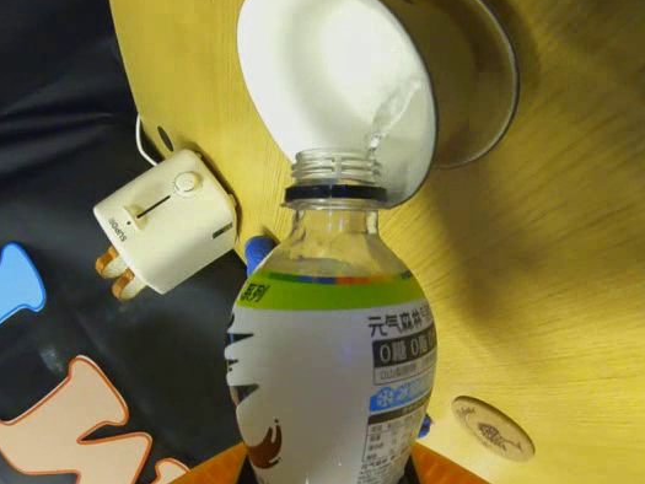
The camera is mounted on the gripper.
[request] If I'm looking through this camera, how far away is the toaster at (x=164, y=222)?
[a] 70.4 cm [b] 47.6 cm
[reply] b
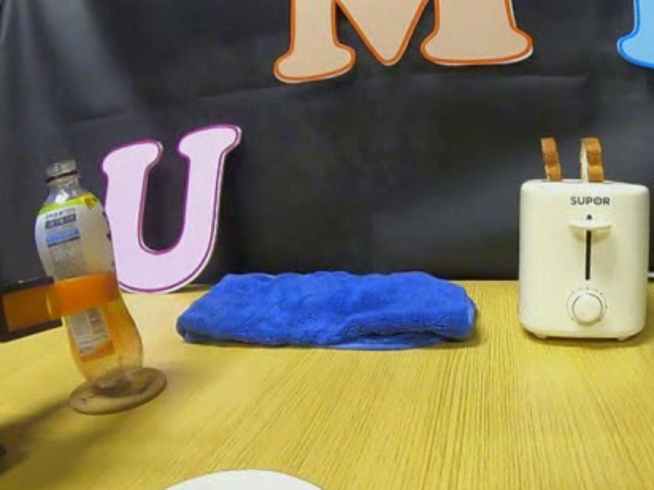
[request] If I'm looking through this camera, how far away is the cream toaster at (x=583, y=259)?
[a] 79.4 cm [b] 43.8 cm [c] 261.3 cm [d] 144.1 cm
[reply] b
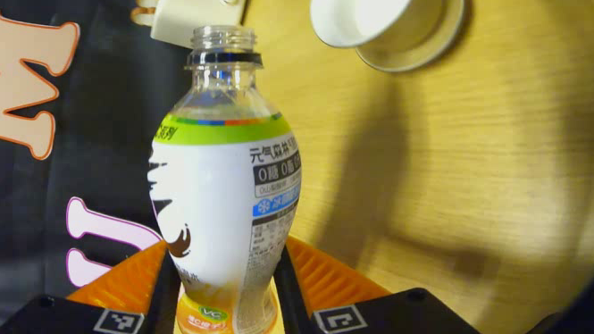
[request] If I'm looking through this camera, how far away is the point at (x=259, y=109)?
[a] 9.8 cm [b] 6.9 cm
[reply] a
